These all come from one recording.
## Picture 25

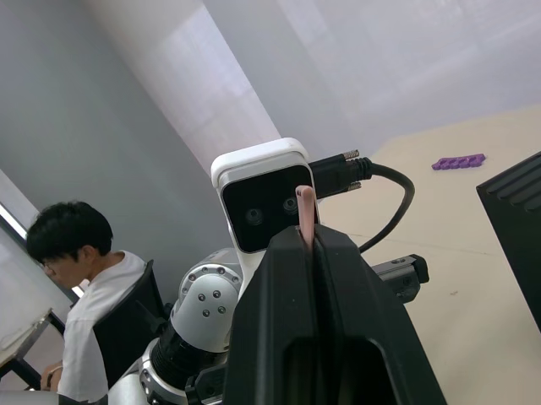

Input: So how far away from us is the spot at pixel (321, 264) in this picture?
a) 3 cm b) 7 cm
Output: b) 7 cm
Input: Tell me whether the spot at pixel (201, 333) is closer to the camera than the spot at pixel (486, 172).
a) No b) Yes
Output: b) Yes
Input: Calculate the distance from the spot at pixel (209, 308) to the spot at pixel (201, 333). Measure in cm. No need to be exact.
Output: 2 cm
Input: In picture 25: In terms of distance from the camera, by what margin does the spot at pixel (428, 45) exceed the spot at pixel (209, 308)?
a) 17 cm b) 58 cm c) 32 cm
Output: b) 58 cm
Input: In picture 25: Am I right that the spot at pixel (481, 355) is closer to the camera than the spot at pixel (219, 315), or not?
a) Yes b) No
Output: b) No
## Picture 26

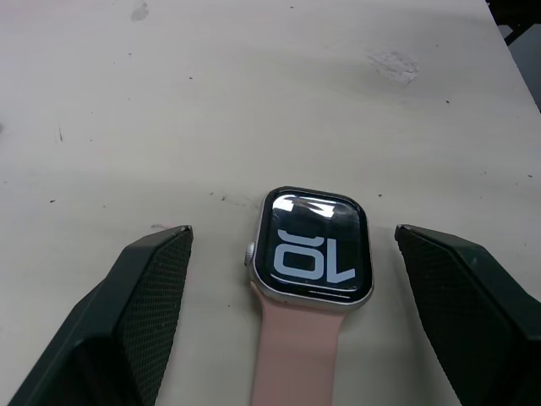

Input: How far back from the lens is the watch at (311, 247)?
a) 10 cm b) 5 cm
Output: a) 10 cm
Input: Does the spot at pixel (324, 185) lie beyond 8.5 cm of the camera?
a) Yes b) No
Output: a) Yes
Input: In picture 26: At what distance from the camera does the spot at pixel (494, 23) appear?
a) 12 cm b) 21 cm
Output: b) 21 cm
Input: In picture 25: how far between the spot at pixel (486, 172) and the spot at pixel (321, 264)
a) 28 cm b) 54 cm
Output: b) 54 cm
